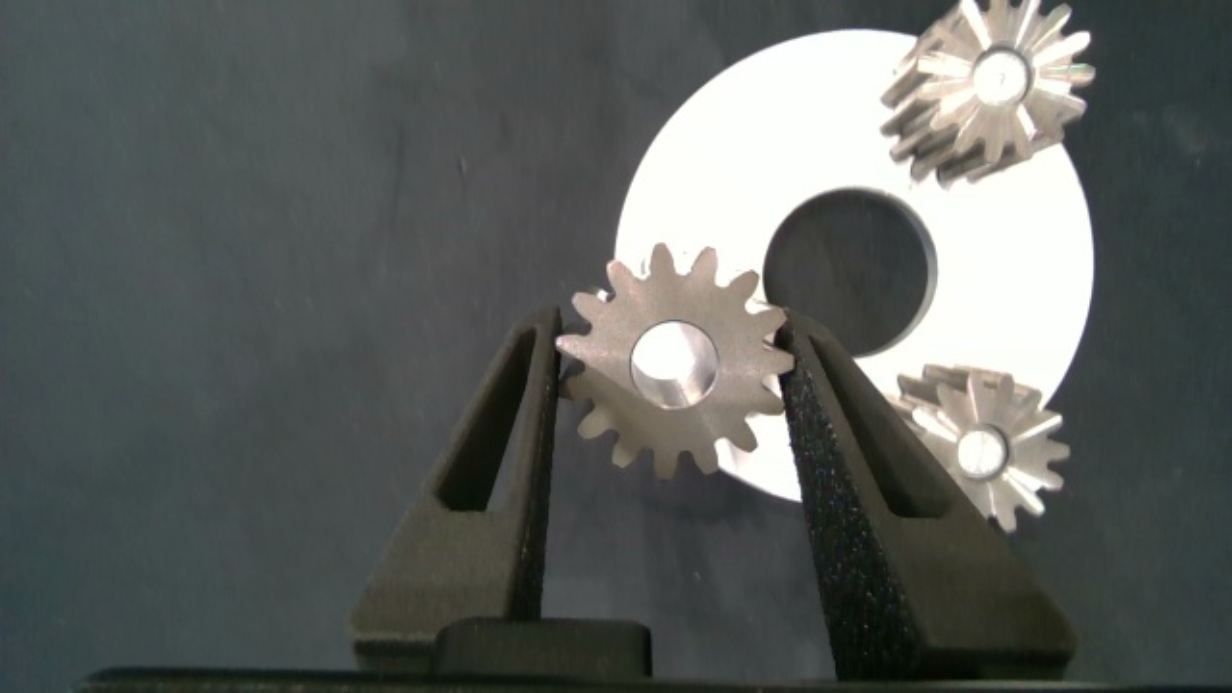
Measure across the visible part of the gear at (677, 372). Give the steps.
True span ≈ 3.7 cm
Edges: (656, 245), (691, 454)
Span in pixels = √((691 - 656)² + (454 - 245)²) = 212 px
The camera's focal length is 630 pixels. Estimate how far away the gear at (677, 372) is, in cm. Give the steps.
Distance from the camera = focal length · true span / span in pixels = 630 · 3.7 / 212 = 11.0 cm
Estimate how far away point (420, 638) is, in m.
0.063
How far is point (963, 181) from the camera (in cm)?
17.9
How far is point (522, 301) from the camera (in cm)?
19.5
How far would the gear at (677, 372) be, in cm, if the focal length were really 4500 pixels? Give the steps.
Distance from the camera = focal length · true span / span in pixels = 4500 · 3.7 / 212 = 78.5 cm
